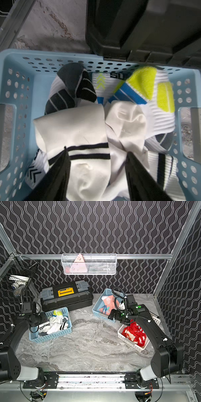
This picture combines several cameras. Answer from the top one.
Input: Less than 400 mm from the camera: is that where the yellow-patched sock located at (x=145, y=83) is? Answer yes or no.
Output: yes
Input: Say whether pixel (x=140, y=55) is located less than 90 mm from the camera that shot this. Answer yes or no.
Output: no
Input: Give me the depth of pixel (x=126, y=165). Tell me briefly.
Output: Maybe 98 mm.
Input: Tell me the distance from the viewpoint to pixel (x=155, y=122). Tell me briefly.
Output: Roughly 168 mm from the viewpoint.
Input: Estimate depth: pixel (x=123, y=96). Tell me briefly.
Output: Somewhere near 177 mm.
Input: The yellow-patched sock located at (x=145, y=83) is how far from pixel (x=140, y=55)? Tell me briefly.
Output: About 38 mm.
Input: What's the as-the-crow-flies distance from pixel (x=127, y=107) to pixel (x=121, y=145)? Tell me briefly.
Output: Approximately 49 mm.
